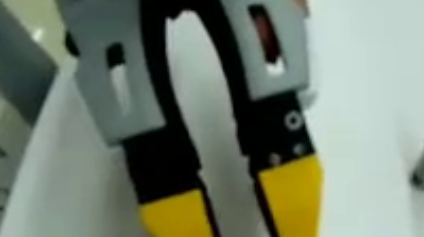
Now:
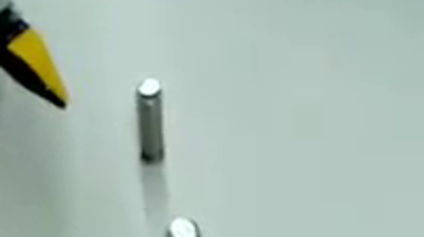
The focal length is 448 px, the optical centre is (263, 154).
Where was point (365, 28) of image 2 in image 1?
out of view
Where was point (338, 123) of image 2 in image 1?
out of view
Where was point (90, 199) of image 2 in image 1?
[351, 224]
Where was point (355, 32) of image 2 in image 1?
out of view
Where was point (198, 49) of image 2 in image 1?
out of view
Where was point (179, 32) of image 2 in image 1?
out of view
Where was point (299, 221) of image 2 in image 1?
out of view
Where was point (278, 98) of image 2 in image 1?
out of view
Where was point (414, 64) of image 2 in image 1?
out of view
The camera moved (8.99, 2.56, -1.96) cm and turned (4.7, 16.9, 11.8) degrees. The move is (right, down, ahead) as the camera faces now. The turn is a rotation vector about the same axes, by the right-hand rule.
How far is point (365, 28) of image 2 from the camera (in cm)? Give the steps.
Match in image 1: out of view, so can't triangulate
Estimated depth ~ 43.2 cm
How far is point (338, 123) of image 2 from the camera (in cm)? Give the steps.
Match in image 1: out of view, so can't triangulate
Estimated depth ~ 32.7 cm
